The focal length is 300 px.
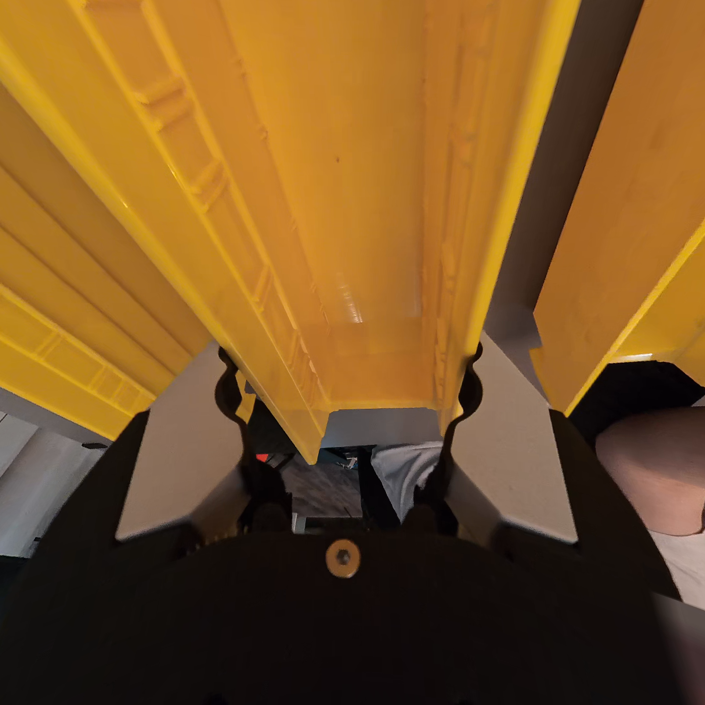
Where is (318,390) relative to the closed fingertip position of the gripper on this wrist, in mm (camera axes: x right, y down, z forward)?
(-25, 43, 73)

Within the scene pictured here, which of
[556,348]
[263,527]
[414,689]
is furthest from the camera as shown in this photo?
[556,348]

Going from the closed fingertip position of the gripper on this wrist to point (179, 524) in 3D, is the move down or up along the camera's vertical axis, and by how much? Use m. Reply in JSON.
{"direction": "down", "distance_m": 0.049}

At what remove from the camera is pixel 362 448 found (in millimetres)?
1030

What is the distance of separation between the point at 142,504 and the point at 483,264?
0.107 meters

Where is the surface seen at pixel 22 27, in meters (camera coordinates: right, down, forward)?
(-0.063, -0.062, 0.056)

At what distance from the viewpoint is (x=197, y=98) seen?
10.0 centimetres

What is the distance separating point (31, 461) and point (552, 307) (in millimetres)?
2940

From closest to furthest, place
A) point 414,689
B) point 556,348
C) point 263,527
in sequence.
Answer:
point 414,689, point 263,527, point 556,348

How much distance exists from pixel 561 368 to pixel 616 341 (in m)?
0.064

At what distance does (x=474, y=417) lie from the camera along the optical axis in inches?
3.23

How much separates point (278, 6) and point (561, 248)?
20.7 cm

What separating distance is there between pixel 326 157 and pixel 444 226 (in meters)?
0.081

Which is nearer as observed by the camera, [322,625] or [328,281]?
[322,625]

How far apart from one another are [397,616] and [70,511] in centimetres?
6.8

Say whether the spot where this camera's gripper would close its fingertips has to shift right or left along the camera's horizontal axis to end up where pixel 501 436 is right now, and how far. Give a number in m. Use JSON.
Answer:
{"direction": "right", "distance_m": 0.039}

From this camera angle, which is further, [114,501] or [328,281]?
[328,281]

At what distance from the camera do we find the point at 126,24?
0.076 metres

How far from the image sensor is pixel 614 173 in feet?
0.475

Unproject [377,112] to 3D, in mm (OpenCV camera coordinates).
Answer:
(12, -116, 142)

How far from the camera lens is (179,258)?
91 mm

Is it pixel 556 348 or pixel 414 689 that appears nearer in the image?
pixel 414 689

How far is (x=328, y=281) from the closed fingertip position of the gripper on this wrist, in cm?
7.1

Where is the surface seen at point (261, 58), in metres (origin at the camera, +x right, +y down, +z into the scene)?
(-0.040, -0.130, 0.131)

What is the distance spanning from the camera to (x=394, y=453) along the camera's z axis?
26.53 inches

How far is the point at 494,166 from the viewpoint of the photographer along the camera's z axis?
0.076 metres

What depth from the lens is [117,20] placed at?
74 mm
